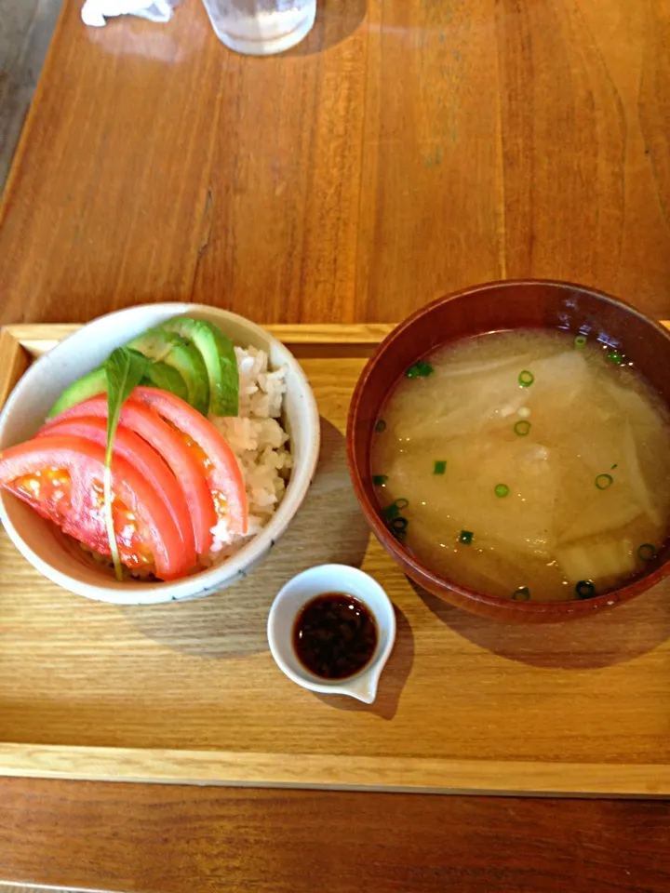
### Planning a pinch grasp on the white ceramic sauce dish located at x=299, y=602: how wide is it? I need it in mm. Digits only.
52

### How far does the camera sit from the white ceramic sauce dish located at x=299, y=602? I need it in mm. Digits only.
469

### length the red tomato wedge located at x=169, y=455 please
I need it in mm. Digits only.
68

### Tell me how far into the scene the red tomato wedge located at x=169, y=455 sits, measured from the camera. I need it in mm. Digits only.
455

